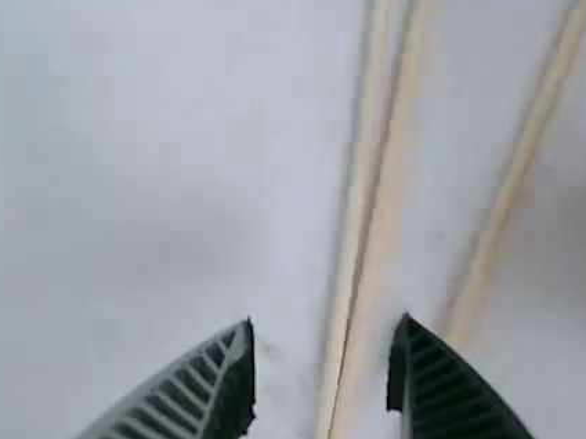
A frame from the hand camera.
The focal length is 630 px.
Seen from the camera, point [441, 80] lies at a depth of one hundred ninety-five millimetres.
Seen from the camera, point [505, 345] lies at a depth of one hundred ninety millimetres.
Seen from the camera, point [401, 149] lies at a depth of one hundred ninety-six millimetres.
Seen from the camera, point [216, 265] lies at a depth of two hundred four millimetres.
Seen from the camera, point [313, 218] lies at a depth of one hundred ninety-nine millimetres.
